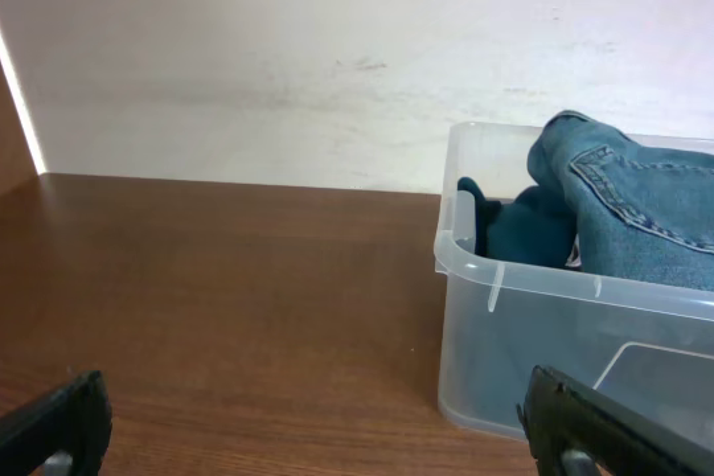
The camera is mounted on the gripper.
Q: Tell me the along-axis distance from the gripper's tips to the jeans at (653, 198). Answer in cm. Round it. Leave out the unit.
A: 19
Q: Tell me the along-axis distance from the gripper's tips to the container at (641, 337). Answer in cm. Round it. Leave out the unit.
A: 9
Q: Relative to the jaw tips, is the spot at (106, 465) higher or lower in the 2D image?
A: lower
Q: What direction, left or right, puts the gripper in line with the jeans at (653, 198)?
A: right
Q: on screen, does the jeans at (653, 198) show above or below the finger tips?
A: above
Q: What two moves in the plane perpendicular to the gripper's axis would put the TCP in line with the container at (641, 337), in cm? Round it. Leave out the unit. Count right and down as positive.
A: 15, 6
